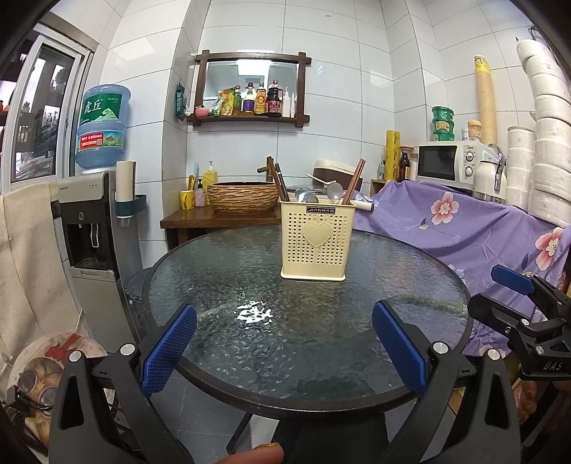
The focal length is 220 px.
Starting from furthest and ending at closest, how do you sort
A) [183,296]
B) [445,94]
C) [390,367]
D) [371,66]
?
[371,66]
[445,94]
[183,296]
[390,367]

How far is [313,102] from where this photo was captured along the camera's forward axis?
1.261 metres

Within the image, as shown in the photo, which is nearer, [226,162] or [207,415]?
[207,415]

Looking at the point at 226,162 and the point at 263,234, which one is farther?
the point at 226,162

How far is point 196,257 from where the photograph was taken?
1.761 feet

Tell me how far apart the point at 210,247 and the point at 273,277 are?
25.5cm

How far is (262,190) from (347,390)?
2.994 feet

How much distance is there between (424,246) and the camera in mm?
764

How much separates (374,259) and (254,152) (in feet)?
3.519

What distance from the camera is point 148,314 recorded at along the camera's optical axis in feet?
0.962

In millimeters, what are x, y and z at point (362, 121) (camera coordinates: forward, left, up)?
(1341, -550, 851)

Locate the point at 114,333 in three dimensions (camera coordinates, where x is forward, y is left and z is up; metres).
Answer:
(0.782, 0.868, -0.475)

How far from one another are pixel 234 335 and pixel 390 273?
0.380 metres

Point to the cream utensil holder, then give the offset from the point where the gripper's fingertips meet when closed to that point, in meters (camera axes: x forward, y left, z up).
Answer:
(317, 242), offset (0.285, -0.061, 0.031)

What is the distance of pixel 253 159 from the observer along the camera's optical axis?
133.2 cm

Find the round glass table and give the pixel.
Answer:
(428,271)

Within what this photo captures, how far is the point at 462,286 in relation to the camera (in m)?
0.388

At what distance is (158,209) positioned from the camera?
947 mm

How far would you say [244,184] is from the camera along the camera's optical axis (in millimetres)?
1249
